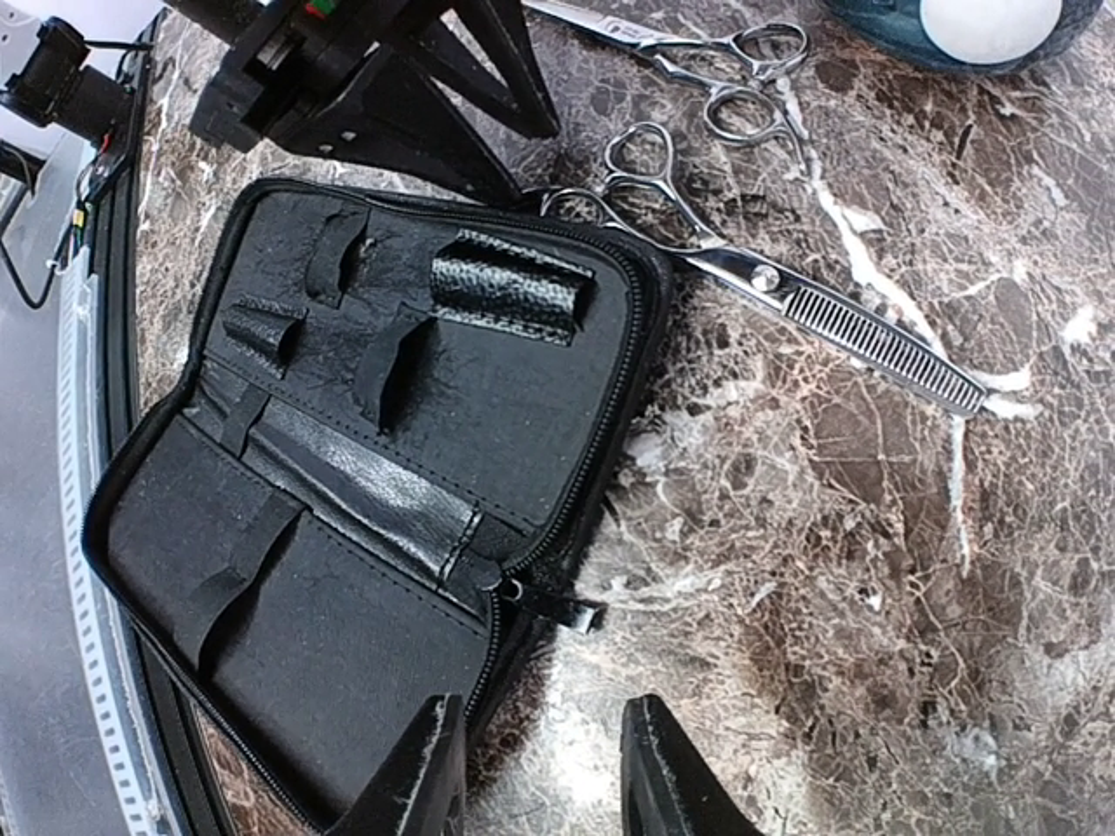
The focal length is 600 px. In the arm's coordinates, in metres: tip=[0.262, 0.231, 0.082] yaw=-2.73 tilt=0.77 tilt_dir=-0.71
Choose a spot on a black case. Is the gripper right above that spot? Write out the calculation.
Black case: pixel (338, 530)
Where the gripper would land: (644, 655)
Offset right in the image ≈ -0.105 m
Offset up in the image ≈ 0.037 m
Image right, in the arm's axes = (cos(yaw), sin(yaw)) = (cos(-2.73), sin(-2.73)) = (-0.916, -0.400)
Image up, in the arm's axes = (-sin(yaw), cos(yaw)) = (0.400, -0.916)
Move = offset right × image right + offset up × image up = -0.105 × (-0.916, -0.400) + 0.037 × (0.400, -0.916) = (0.111, 0.008) m
Goal = tip + move = (0.262, 0.231) + (0.111, 0.008) = (0.373, 0.239) m
Length of the move = √(0.111² + 0.008²) = 0.111 m
Lined up (within 0.02 m)? 0.111 ≥ 0.02, so no
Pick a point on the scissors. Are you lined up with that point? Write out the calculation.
Scissors: pixel (779, 291)
Where the gripper would land: (644, 655)
Offset right in the image ≈ 0.045 m
Offset up in the image ≈ 0.101 m
Image right, in the arm's axes = (cos(yaw), sin(yaw)) = (cos(-2.73), sin(-2.73)) = (-0.916, -0.400)
Image up, in the arm's axes = (-sin(yaw), cos(yaw)) = (0.400, -0.916)
Move = offset right × image right + offset up × image up = 0.045 × (-0.916, -0.400) + 0.101 × (0.400, -0.916) = (-0.001, -0.111) m
Goal = tip + move = (0.262, 0.231) + (-0.001, -0.111) = (0.261, 0.120) m
Length of the move = √((-0.001)² + (-0.111)²) = 0.111 m
Lined up (within 0.02 m)? 0.111 ≥ 0.02, so no
